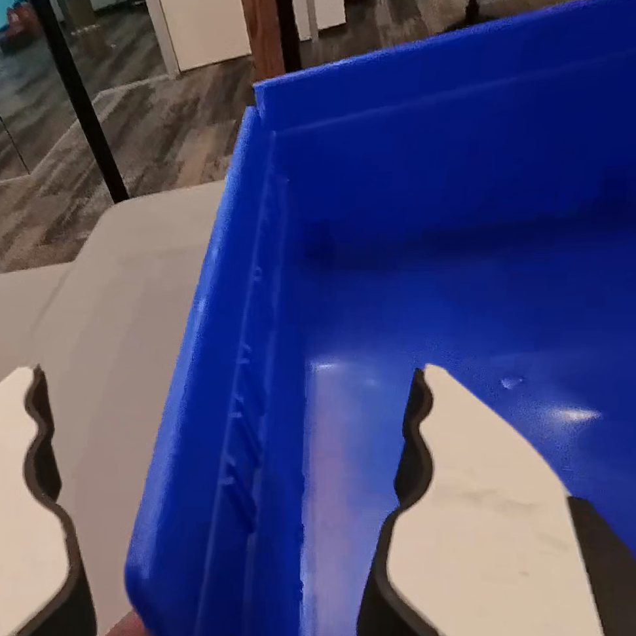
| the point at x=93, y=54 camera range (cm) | 481.5 |
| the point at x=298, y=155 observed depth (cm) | 32.2 |
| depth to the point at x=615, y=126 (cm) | 31.5 |
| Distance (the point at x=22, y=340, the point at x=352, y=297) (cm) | 28.9 |
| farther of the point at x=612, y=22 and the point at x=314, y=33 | point at x=314, y=33 |
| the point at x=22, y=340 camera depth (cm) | 41.6 |
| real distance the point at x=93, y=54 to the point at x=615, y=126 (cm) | 545.4 |
